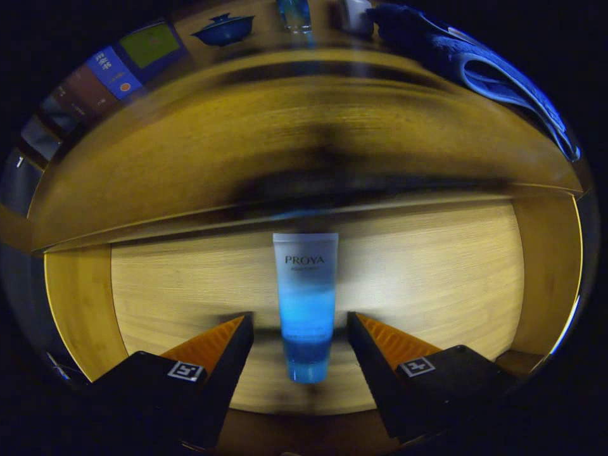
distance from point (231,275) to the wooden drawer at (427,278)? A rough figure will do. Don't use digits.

sixteen centimetres

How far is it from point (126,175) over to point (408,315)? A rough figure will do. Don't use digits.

thirty-one centimetres

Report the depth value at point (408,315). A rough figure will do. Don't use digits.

fifteen centimetres

